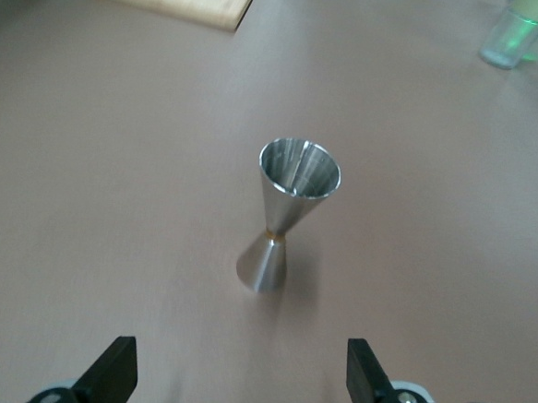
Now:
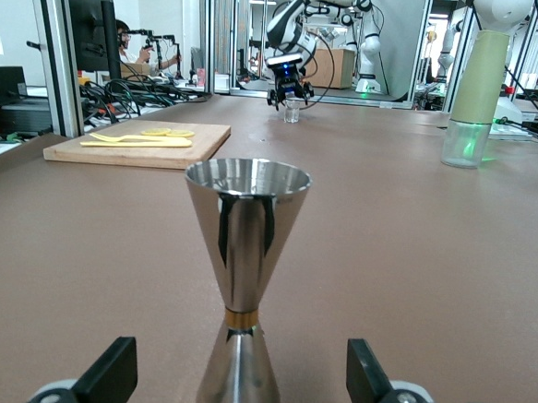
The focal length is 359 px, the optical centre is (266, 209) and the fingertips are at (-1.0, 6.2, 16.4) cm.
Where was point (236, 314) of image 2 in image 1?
[272, 233]
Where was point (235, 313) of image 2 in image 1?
[272, 232]
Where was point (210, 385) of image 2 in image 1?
[247, 259]
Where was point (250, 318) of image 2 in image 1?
[280, 239]
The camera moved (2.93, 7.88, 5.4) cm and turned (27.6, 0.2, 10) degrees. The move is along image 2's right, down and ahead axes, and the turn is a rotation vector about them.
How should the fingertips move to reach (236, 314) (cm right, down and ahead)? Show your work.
Match in image 1: (272, 233)
Lens distortion: small
Without the rotation = (272, 233) rotated by (-27.6, -0.2, -10) degrees = (293, 426)
Parallax in y = 426 - 314 = 112 px
Pixels from centre = 426 - 209 = 217 px
Depth = (focal length × move down - pixels from centre × move ahead) / parallax = (359 × 7.88 - 217 × 5.4) / 112 = (2828.92 - 1171.8) / 112 = 1657.12 / 112 = 14.8 cm
Right of the camera = (x - centre x) × depth / focal length = (236 - 266) × 14.8 / 359 = -1.2 cm
Down from the camera = (y - centre y) × depth / focal length = (314 - 209) × 14.8 / 359 = 4.3 cm
Offset = (right, down, depth) - fingertips = (-1.2, 4.3, 14.8) - (-1.0, 6.2, 16.4) = (-0.2, -1.9, -1.6) cm
Would closing now pinch that exact spot? no
